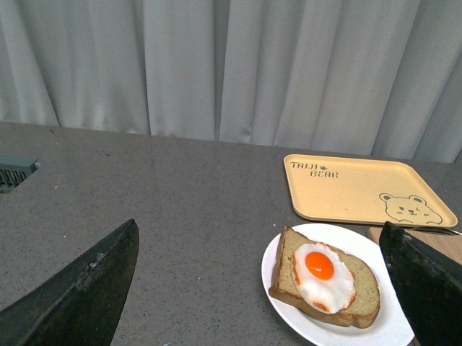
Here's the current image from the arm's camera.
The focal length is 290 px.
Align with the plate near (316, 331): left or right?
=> Right.
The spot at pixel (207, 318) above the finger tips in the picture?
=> No.
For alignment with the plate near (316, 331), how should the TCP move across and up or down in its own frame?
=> Right: 88 millimeters, down: 249 millimeters.
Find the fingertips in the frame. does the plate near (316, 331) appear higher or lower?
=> Lower.
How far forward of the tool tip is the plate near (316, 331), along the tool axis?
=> 115 millimeters.
